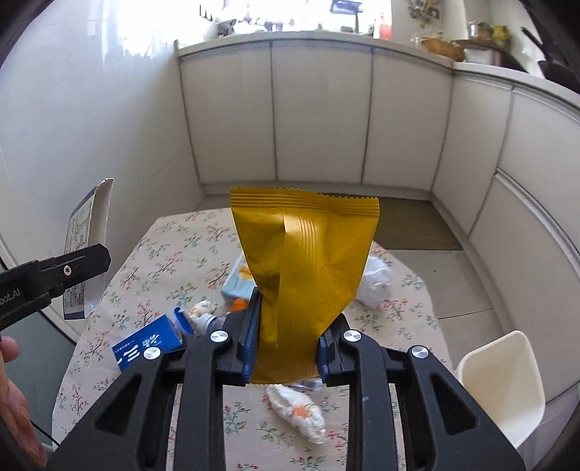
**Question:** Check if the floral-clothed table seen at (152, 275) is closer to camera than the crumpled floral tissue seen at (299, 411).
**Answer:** no

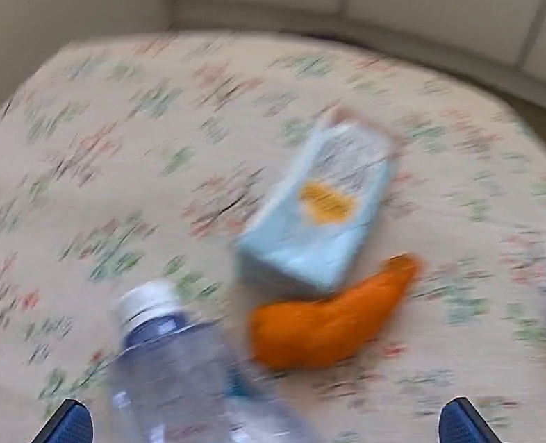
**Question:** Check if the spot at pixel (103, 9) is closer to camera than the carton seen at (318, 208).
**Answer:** no

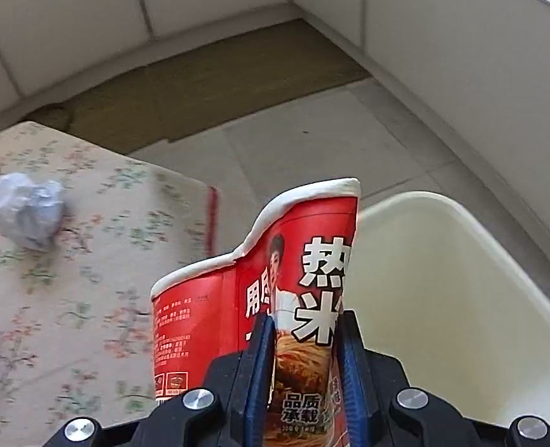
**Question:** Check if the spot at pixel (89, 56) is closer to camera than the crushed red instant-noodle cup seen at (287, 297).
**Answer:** no

